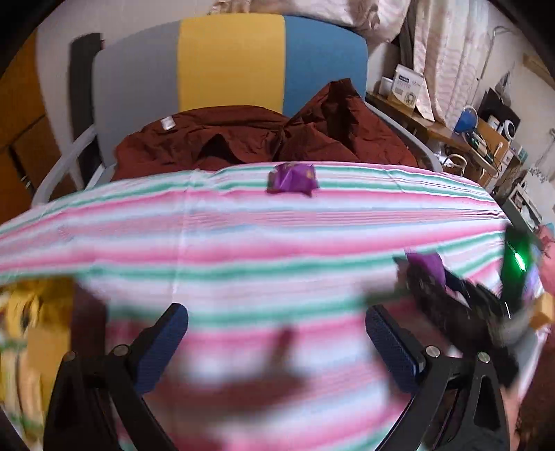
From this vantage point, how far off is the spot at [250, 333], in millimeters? 163
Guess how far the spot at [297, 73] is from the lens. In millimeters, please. 597
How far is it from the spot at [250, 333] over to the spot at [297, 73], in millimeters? 824
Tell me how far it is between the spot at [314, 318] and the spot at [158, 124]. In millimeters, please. 755
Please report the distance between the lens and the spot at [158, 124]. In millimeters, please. 568
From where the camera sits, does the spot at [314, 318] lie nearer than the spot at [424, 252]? Yes
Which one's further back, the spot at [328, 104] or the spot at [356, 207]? spot at [328, 104]
